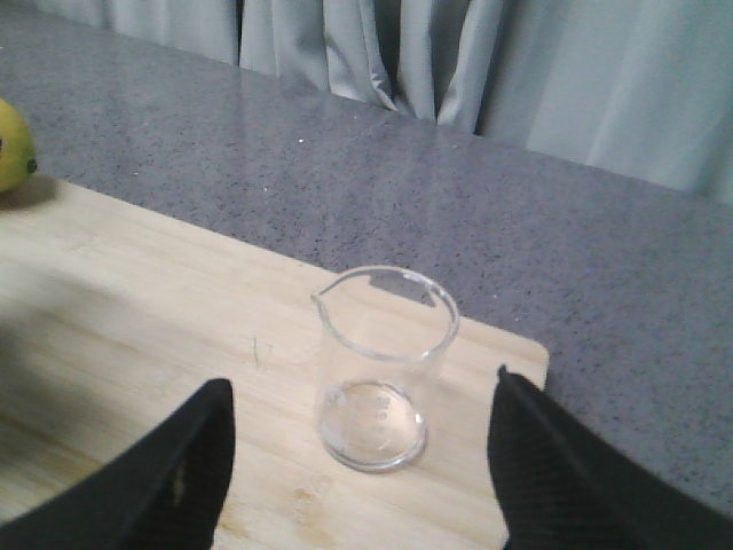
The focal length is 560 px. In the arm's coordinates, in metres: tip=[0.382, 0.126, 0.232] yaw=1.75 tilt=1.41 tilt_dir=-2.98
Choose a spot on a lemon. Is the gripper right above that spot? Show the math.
Lemon: at (18, 165)
Where the gripper would land: below the image
Offset right in the image ≈ -0.183 m
Offset up in the image ≈ 0.210 m
Image right, in the arm's axes = (cos(yaw), sin(yaw)) = (cos(1.75), sin(1.75)) = (-0.178, 0.984)
Image up, in the arm's axes = (-sin(yaw), cos(yaw)) = (-0.984, -0.178)
Move = offset right × image right + offset up × image up = -0.183 × (-0.178, 0.984) + 0.210 × (-0.984, -0.178) = (-0.174, -0.217) m
Target = tip + move = (0.382, 0.126) + (-0.174, -0.217) = (0.208, -0.091) m
Distance to move = √((-0.174)² + (-0.217)²) = 0.278 m
Lined up (within 0.02 m)? 0.278 ≥ 0.02, so no
